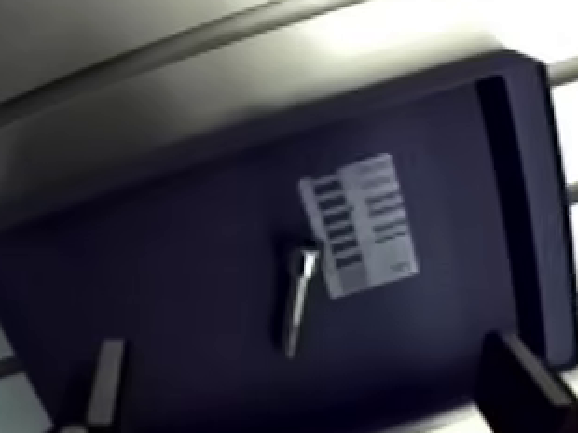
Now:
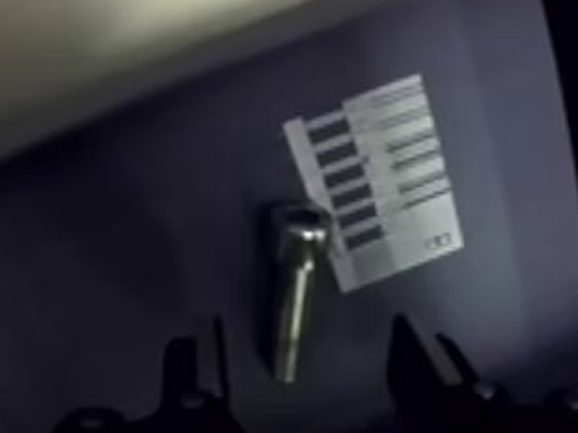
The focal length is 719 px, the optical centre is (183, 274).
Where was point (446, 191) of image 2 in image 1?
[406, 233]
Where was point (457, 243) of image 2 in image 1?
[414, 270]
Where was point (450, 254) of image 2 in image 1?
[408, 277]
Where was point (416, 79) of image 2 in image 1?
[387, 156]
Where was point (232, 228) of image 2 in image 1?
[258, 248]
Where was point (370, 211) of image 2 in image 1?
[353, 243]
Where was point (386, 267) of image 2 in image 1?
[363, 283]
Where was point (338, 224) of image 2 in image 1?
[330, 250]
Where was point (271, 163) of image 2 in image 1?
[287, 206]
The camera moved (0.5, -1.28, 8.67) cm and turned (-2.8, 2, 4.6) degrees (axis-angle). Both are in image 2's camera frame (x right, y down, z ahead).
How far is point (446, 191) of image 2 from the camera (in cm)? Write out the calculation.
Same point in image 1: (406, 233)
Lens distortion: too large to triangulate
Depth by eye ≈ 17.4 cm
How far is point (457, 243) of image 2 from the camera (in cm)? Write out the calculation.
Same point in image 1: (414, 270)
Lens distortion: too large to triangulate
Depth by eye ≈ 18.1 cm
